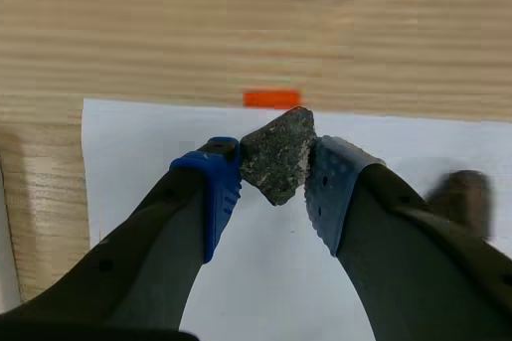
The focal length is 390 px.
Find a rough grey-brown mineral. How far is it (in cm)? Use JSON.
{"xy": [277, 156], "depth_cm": 13.4}
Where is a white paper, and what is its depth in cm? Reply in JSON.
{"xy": [236, 301], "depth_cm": 16.1}
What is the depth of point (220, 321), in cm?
16.4
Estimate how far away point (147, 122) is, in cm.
14.2
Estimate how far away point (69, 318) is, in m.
0.062
